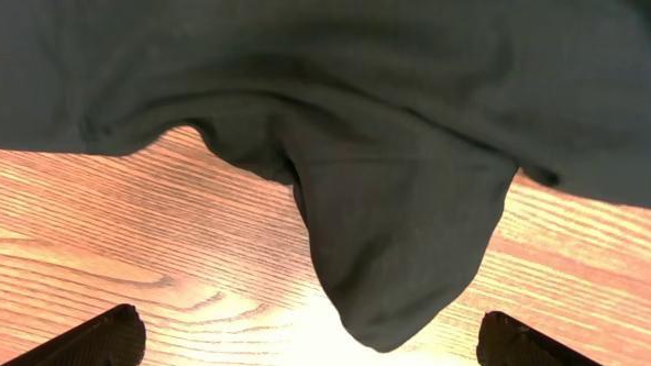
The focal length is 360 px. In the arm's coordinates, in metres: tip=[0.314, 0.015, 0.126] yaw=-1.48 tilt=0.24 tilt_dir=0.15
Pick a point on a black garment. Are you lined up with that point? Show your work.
Black garment: pixel (384, 102)
Where the gripper would land: (313, 207)
Error right in the image ≈ 0.042 m
Error up in the image ≈ 0.063 m
Image right, in the arm's axes = (cos(yaw), sin(yaw)) = (cos(-1.48), sin(-1.48)) = (0.091, -0.996)
Image up, in the arm's axes = (-sin(yaw), cos(yaw)) = (0.996, 0.091)
Move = error right · image right + error up · image up = 0.042 · (0.091, -0.996) + 0.063 · (0.996, 0.091) = (0.067, -0.036) m
Target = tip + move = (0.314, 0.015) + (0.067, -0.036) = (0.381, -0.021) m
Distance to move = √(0.067² + (-0.036)²) = 0.076 m
Lined up (within 0.02 m)? 0.076 ≥ 0.02, so no
